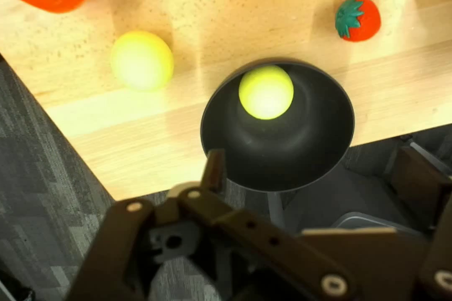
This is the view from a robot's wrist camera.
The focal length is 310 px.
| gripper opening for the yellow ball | 5.9 cm |
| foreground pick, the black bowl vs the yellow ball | The yellow ball |
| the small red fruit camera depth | 29.3 cm |
